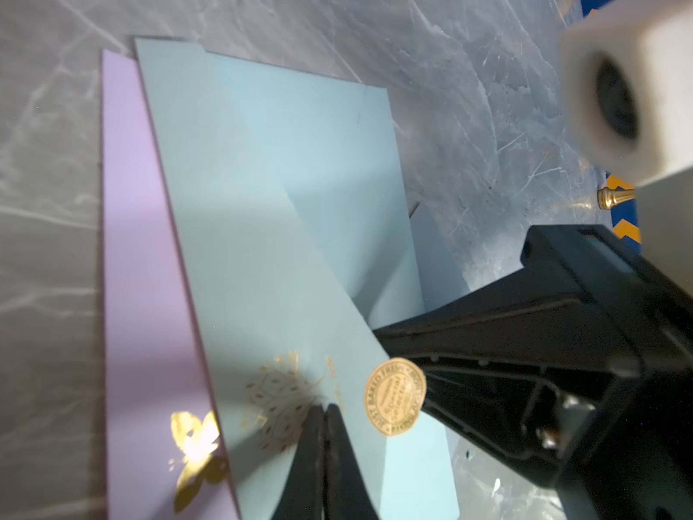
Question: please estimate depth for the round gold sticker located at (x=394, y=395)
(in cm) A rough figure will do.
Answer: 11 centimeters

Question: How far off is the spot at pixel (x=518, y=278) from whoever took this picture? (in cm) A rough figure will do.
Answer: 12 centimeters

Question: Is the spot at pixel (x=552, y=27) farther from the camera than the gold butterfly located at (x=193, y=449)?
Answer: yes

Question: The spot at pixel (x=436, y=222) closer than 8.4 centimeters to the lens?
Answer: no

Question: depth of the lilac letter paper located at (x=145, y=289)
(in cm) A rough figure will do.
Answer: 8 centimeters

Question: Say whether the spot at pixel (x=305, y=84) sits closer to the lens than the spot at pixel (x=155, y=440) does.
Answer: no

